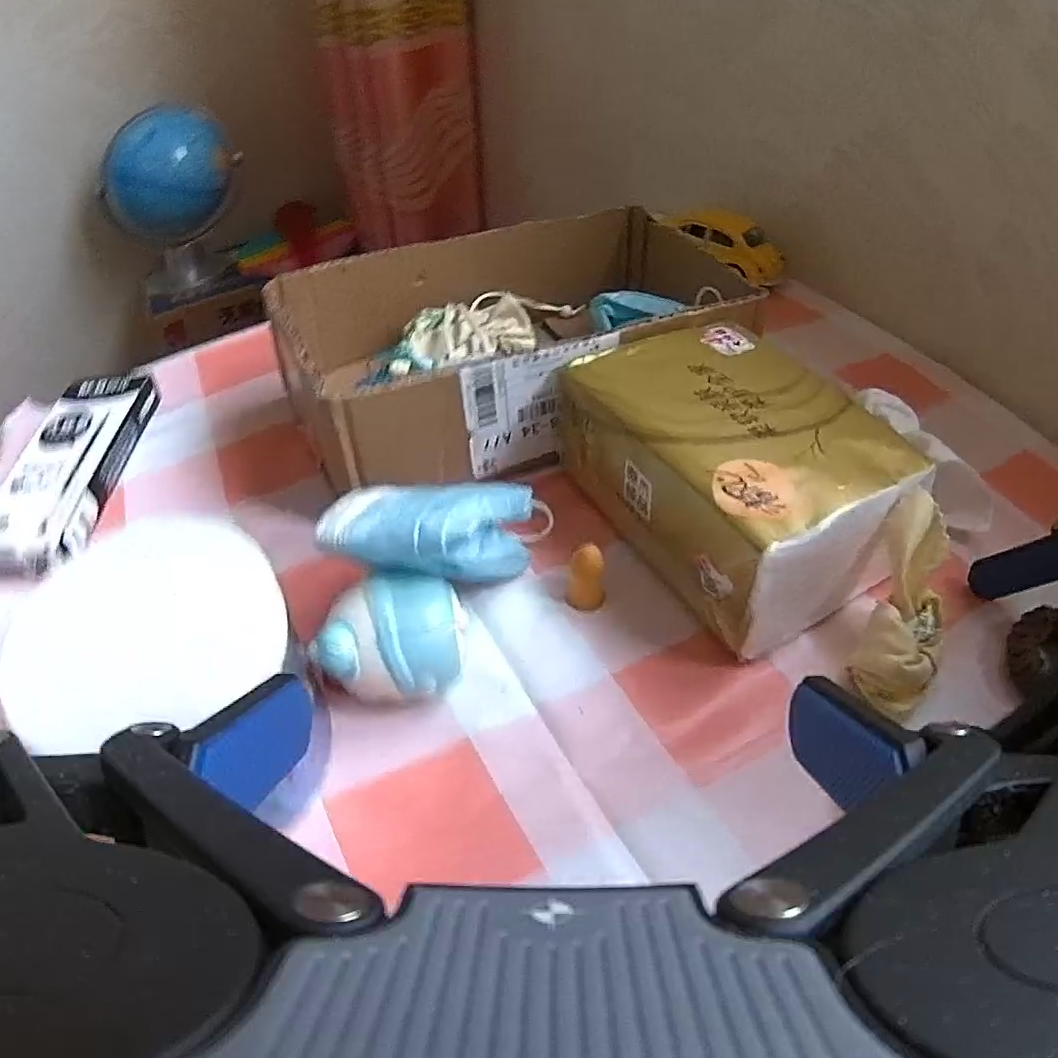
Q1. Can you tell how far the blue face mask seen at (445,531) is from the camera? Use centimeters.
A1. That's 23.0 cm.

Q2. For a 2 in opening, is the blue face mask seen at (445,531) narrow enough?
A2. yes

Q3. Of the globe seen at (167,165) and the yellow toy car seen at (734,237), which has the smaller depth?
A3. I'd say the yellow toy car.

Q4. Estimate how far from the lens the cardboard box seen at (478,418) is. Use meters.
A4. Approximately 0.316 m.

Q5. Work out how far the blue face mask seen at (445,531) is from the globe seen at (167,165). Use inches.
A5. 36.7 in

